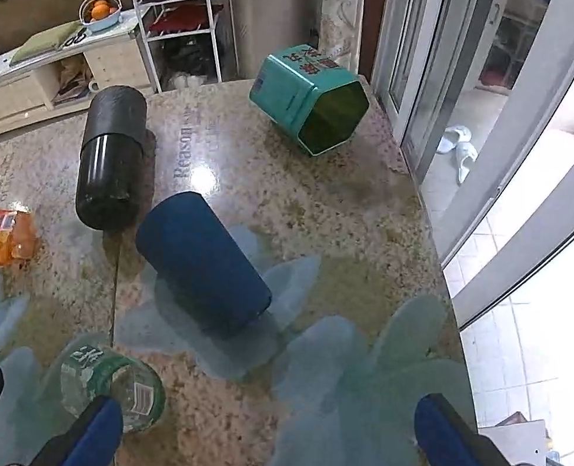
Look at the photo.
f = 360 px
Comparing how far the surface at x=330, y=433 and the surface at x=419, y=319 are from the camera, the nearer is the surface at x=330, y=433.
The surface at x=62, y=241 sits 35.7 cm from the camera.
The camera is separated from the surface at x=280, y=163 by 40.8 cm.
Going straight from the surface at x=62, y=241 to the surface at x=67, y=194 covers 7.1 cm.
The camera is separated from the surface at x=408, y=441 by 25.3 cm.
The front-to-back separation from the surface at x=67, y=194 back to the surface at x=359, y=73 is 113.0 cm.
